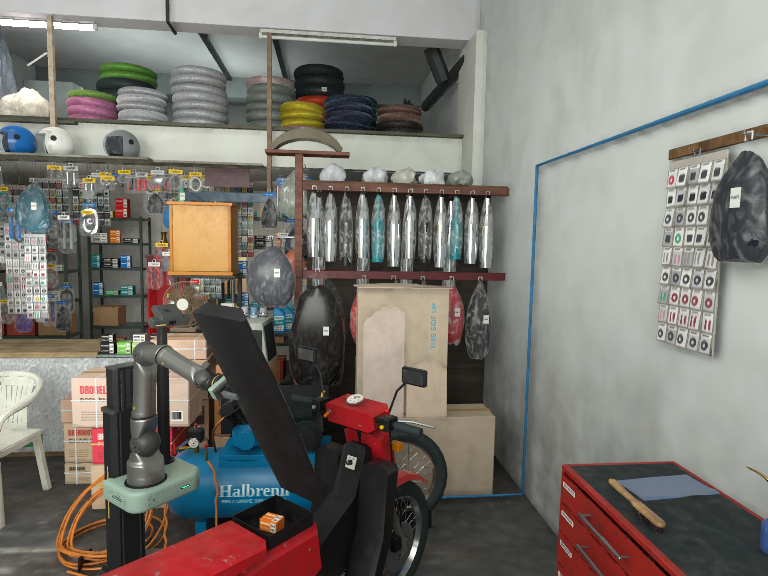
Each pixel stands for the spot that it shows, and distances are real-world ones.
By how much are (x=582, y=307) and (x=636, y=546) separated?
150.2 centimetres

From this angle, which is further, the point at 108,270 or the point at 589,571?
the point at 108,270

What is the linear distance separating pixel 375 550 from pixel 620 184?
192.3 cm

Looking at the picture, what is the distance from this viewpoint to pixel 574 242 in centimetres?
284.7

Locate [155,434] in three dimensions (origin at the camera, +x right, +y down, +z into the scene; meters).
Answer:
(-0.949, 0.608, 2.146)

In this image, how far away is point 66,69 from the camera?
7138 millimetres

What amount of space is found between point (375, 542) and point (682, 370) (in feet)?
4.449

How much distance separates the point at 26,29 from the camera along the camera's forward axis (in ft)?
19.091

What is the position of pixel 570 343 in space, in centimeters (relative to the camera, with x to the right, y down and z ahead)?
(104.0, 30.9, 288.2)

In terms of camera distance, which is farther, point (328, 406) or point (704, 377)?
point (328, 406)

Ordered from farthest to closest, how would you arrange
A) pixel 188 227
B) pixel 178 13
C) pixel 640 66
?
1. pixel 178 13
2. pixel 188 227
3. pixel 640 66

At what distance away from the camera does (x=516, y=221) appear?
3.729 meters

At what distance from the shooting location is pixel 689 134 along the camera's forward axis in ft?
6.385

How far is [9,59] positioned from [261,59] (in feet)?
8.918

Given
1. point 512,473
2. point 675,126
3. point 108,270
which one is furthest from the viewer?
point 108,270

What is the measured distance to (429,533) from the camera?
3.031 metres

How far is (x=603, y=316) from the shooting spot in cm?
254.0

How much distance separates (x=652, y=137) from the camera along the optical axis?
2.169 m

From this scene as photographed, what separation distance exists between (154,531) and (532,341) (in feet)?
8.450

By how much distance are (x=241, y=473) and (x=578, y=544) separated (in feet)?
6.174

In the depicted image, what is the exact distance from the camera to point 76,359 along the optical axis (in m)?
3.876

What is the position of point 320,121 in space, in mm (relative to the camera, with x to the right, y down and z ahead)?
(-605, -1586, 4924)
